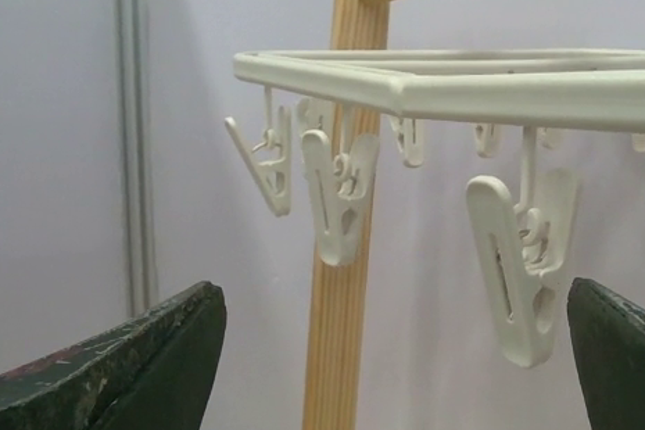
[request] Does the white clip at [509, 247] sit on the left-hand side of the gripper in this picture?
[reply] No
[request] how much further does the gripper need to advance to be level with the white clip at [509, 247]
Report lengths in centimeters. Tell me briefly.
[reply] 1.2 cm.
